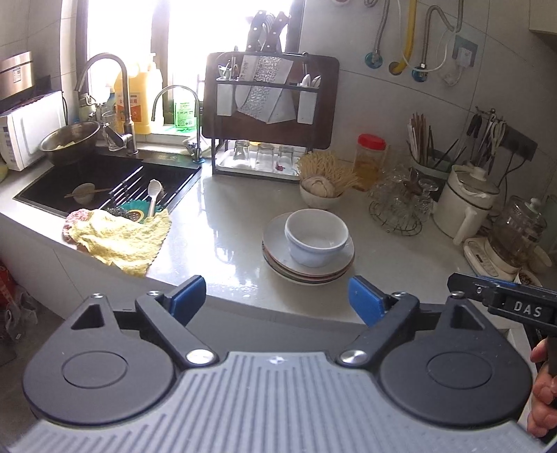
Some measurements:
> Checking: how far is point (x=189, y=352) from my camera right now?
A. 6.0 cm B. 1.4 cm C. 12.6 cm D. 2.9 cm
A. 6.0 cm
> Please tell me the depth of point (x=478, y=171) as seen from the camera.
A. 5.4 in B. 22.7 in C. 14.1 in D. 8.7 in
B. 22.7 in
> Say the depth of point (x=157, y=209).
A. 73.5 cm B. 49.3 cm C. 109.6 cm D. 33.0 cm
A. 73.5 cm
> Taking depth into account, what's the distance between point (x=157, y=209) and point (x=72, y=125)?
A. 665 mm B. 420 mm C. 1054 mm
A. 665 mm
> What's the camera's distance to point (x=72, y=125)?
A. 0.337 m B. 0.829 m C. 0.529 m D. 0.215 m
B. 0.829 m
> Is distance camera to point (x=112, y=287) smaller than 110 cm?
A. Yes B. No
A. Yes
